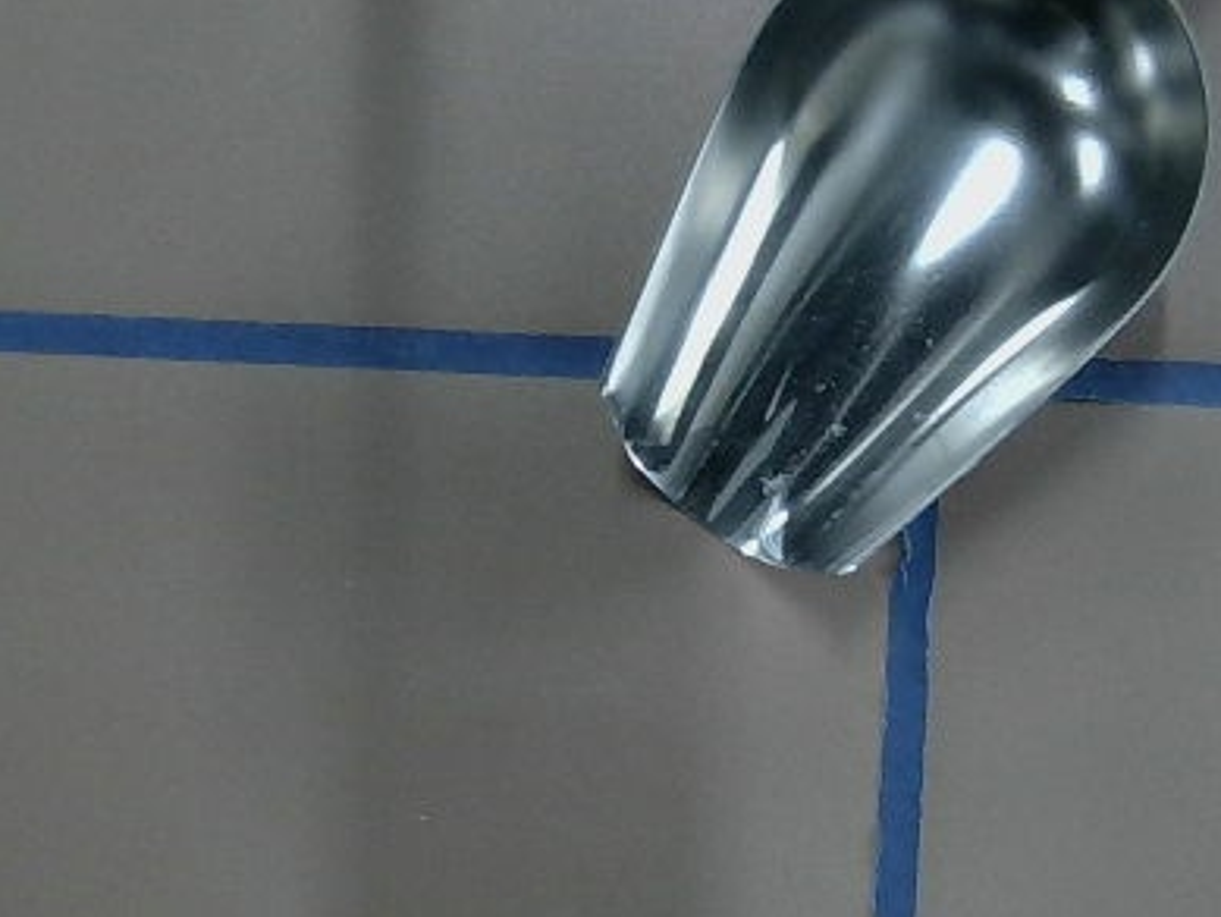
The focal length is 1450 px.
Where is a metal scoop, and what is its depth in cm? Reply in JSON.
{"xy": [946, 183], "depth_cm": 30.8}
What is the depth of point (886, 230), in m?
0.311
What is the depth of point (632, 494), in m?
0.340
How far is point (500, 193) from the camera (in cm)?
34.1
